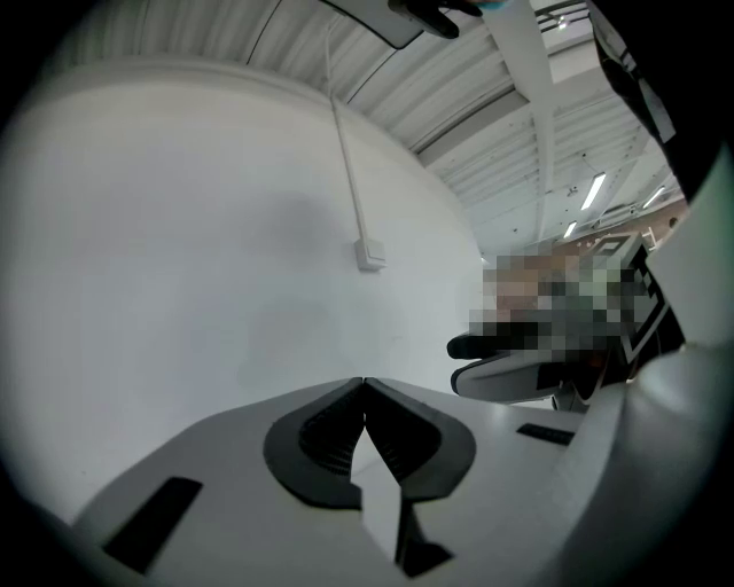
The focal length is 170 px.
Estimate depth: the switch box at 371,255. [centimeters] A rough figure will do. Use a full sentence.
From the viewpoint of this photo, the switch box at 371,255 is 47 centimeters away.

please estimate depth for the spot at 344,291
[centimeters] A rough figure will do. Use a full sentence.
The spot at 344,291 has a depth from the camera of 43 centimeters.

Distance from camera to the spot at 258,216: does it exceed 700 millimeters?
no

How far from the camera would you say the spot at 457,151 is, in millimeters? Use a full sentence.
Seen from the camera, the spot at 457,151 lies at a depth of 1157 millimeters.

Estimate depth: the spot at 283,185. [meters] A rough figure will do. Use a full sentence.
The estimated depth of the spot at 283,185 from the camera is 0.38 meters.

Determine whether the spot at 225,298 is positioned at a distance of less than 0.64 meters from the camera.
yes

